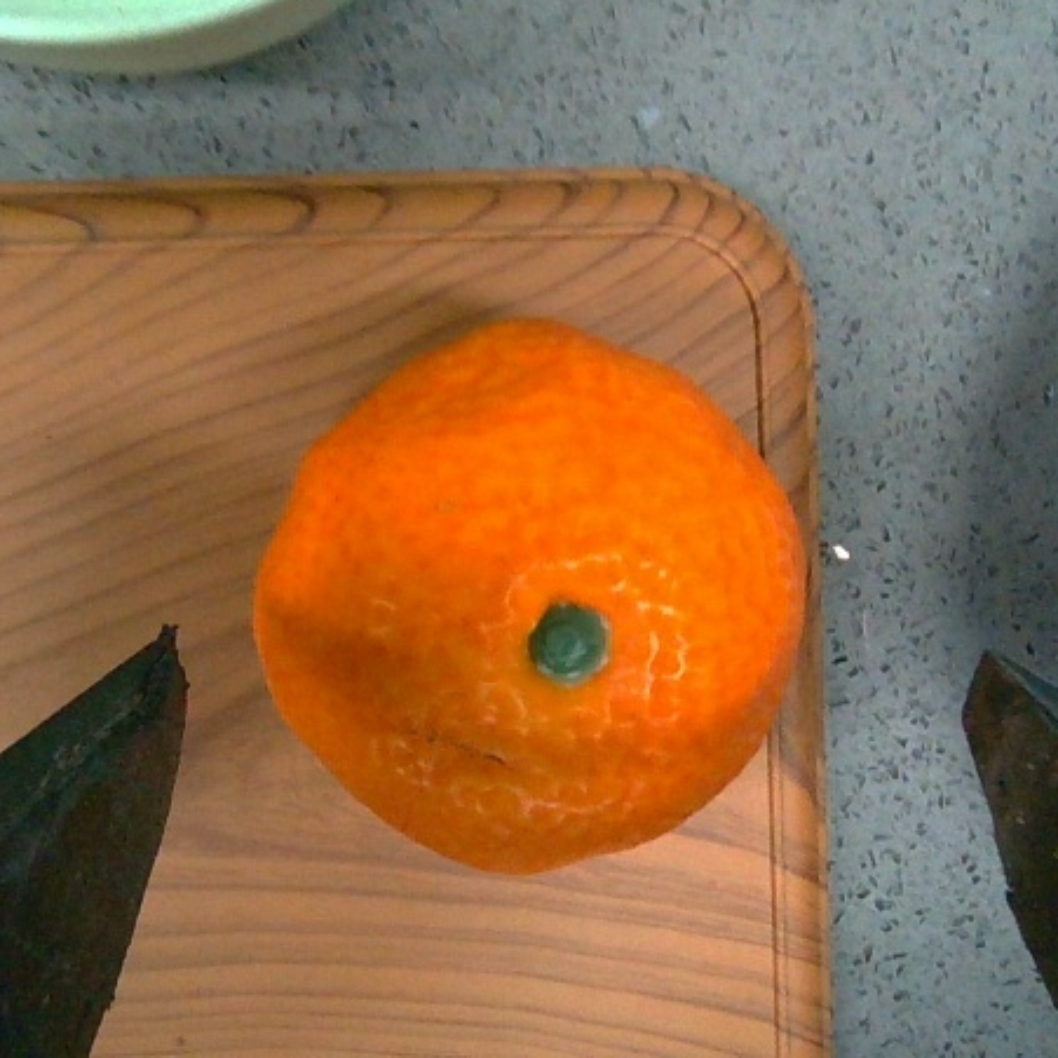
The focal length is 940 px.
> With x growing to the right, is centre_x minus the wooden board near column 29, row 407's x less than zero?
no
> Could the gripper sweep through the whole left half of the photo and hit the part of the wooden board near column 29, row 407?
yes
